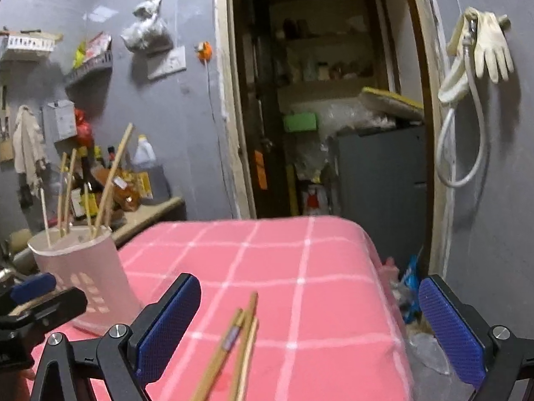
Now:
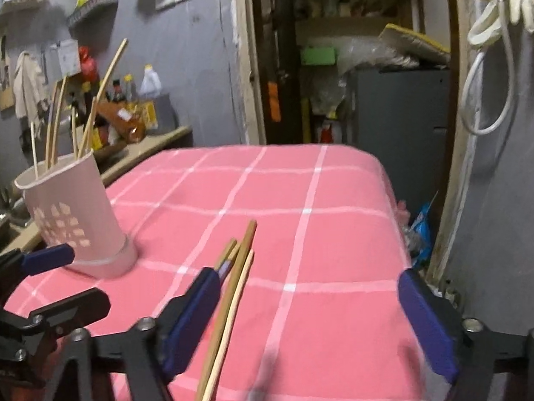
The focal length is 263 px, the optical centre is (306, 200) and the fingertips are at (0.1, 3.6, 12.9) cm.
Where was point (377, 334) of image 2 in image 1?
[370, 375]
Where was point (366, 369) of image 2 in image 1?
out of view
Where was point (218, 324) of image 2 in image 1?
[235, 378]
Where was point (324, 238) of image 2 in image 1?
[318, 303]
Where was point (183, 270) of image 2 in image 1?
[197, 336]
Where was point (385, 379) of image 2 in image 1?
out of view
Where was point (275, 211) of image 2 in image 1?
[273, 282]
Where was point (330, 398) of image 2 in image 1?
out of view
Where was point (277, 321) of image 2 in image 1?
[284, 373]
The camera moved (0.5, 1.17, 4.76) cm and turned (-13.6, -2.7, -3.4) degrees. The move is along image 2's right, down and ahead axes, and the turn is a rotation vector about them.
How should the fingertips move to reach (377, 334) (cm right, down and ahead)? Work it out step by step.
In image 1: (370, 375)
Lens distortion: too large to triangulate
Estimated depth ≈ 16.2 cm
Right of the camera ≈ 5.0 cm
Down from the camera ≈ 9.4 cm
From the fingertips = (right, down, depth) - fingertips = (5.0, 9.4, 16.2) - (0.1, 3.6, 12.9) = (4.9, 5.8, 3.3) cm
If I closed now, would that point be between the fingertips? no
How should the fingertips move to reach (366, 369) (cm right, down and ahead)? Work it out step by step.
In image 1: out of view, so can't triangulate
Estimated depth ≈ 13.7 cm
Right of the camera ≈ 3.8 cm
Down from the camera ≈ 10.7 cm
From the fingertips = (right, down, depth) - fingertips = (3.8, 10.7, 13.7) - (0.1, 3.6, 12.9) = (3.7, 7.1, 0.8) cm
If I closed now, would that point be between the fingertips? no
